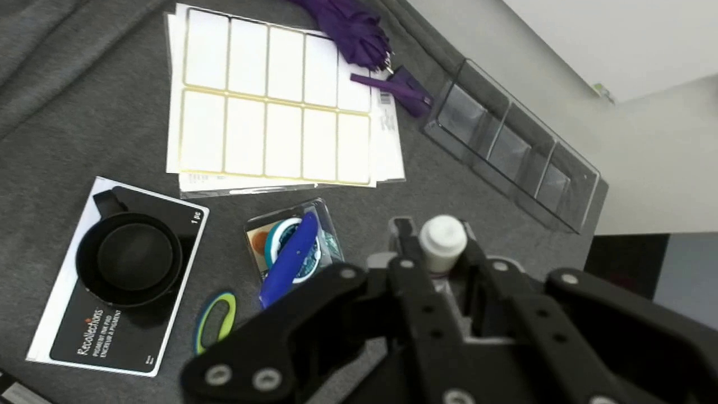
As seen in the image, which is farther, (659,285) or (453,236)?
(659,285)

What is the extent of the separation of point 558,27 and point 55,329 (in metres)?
0.702

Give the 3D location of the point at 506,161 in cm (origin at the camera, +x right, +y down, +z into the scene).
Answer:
(25.7, -7.4, 71.6)

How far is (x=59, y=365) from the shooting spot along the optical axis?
428 millimetres

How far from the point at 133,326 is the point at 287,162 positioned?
0.263m

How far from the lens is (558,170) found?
29.89 inches

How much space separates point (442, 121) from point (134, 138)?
441 millimetres

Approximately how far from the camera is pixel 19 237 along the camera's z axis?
428 mm

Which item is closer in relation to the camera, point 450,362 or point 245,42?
point 450,362

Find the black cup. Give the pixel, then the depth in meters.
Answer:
(135, 257), 0.459 meters

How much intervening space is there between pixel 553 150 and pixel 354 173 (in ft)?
1.265

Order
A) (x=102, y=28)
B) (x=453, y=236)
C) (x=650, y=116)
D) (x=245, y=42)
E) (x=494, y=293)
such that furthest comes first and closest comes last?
(x=650, y=116), (x=245, y=42), (x=102, y=28), (x=453, y=236), (x=494, y=293)

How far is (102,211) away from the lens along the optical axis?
0.450 m

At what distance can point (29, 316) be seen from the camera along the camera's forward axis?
1.394ft

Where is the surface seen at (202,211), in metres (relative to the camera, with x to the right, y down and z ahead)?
(-0.189, 0.010, 0.501)

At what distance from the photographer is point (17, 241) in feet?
1.401

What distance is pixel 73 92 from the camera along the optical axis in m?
0.461

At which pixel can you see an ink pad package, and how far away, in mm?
(113, 341), 442 mm

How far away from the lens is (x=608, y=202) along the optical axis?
865 millimetres
